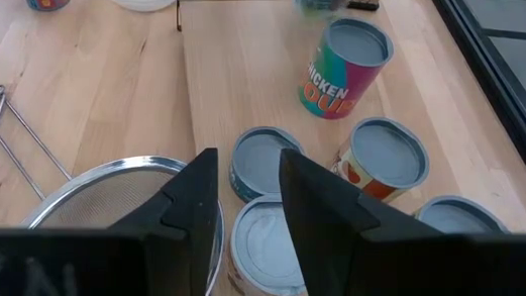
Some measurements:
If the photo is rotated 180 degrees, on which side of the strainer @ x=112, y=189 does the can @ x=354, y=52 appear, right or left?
left
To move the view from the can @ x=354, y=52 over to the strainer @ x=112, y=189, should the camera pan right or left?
left
